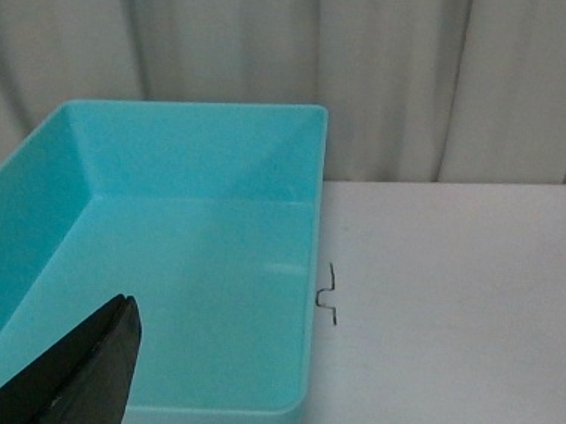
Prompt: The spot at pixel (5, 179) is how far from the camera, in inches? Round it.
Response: Around 18 inches.

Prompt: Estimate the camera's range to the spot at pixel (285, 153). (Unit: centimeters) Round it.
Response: It's 55 centimeters away.

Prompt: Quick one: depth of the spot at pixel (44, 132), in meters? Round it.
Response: 0.51 meters from the camera.

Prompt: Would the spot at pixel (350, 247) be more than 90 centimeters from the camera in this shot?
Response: nope

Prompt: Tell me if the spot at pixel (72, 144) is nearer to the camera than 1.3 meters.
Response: yep

